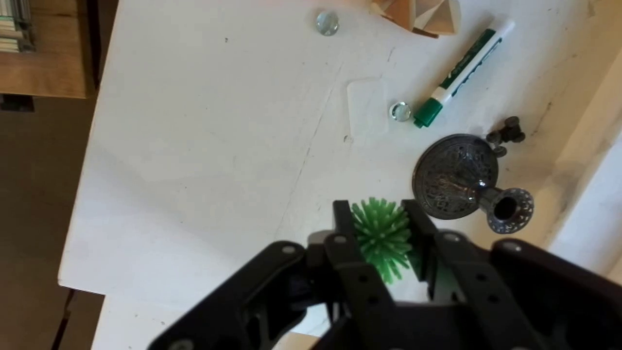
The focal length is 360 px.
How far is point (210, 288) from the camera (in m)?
0.37
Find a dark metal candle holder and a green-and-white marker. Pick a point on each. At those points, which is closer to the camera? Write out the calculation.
Dark metal candle holder: at (457, 169), depth ~ 35.2 cm
Green-and-white marker: at (502, 26), depth ~ 31.2 cm
Compare the depths: 31.2 < 35.2
Answer: green-and-white marker
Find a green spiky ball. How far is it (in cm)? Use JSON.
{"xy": [381, 220], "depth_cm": 15.7}
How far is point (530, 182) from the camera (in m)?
0.39
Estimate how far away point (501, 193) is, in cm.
29.0
